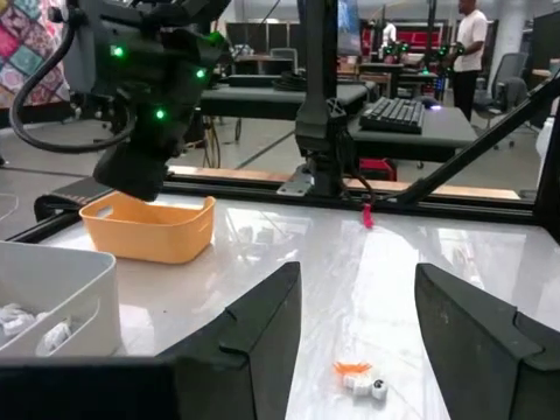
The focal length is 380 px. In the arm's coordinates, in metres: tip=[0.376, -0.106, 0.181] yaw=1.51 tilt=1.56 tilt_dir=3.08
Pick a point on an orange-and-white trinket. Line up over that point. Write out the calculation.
Orange-and-white trinket: at (359, 382)
Where the gripper would land: below the image
Offset right in the image ≈ 0.028 m
Offset up in the image ≈ 0.137 m
Image right, in the arm's axes = (cos(yaw), sin(yaw)) = (cos(1.51), sin(1.51)) = (0.061, 0.998)
Image up, in the arm's axes = (-sin(yaw), cos(yaw)) = (-0.998, 0.061)
Move = offset right × image right + offset up × image up = 0.028 × (0.061, 0.998) + 0.137 × (-0.998, 0.061) = (-0.135, 0.036) m
Goal = tip + move = (0.376, -0.106) + (-0.135, 0.036) = (0.241, -0.070) m
Distance to move = √((-0.135)² + 0.036²) = 0.140 m
Already lined up (within 0.02 m)? 0.140 ≥ 0.02, so no
